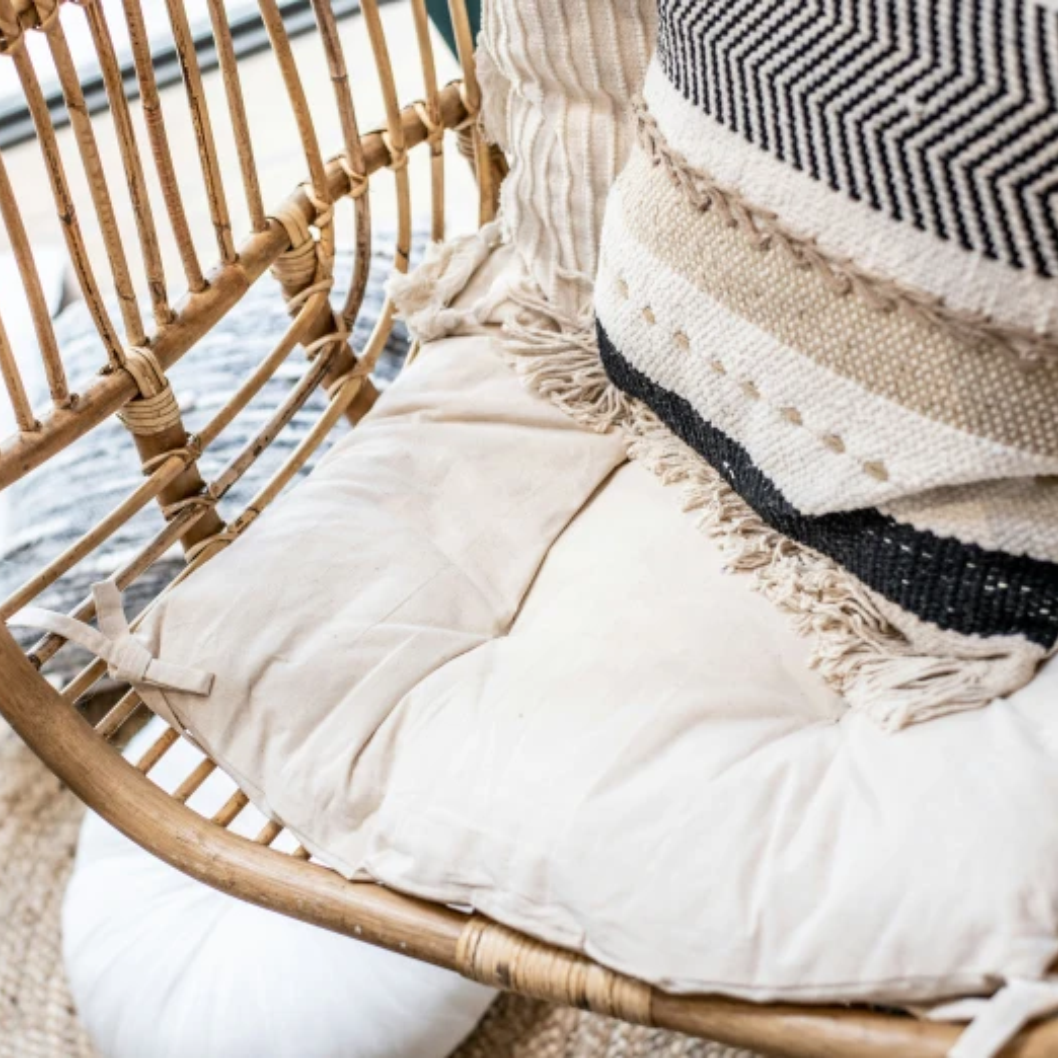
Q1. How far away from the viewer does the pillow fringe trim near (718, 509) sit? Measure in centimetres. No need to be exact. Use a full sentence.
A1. Looking through the camera, the pillow fringe trim near (718, 509) is about 142 cm away.

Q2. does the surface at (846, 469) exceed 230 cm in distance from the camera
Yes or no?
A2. No

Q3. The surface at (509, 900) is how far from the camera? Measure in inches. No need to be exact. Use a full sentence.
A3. In this image, the depth of the surface at (509, 900) is roughly 50 in.

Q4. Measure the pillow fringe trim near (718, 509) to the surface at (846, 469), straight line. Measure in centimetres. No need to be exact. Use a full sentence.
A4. The distance of the pillow fringe trim near (718, 509) from the surface at (846, 469) is about 14 cm.

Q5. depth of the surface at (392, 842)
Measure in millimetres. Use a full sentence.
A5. Relative to the camera, the surface at (392, 842) sits at a depth of 1310 mm.

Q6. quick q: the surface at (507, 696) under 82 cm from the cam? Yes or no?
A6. No

